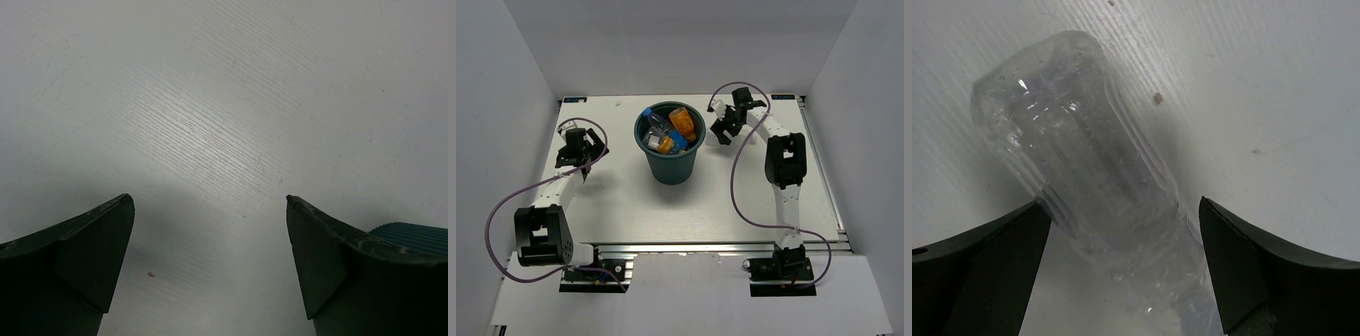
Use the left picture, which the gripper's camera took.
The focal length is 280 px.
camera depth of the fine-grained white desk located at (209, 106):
25.6 cm
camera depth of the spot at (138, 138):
24.0 cm
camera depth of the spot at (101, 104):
23.1 cm
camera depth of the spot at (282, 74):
27.5 cm
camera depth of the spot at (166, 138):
24.7 cm
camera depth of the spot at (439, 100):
33.3 cm
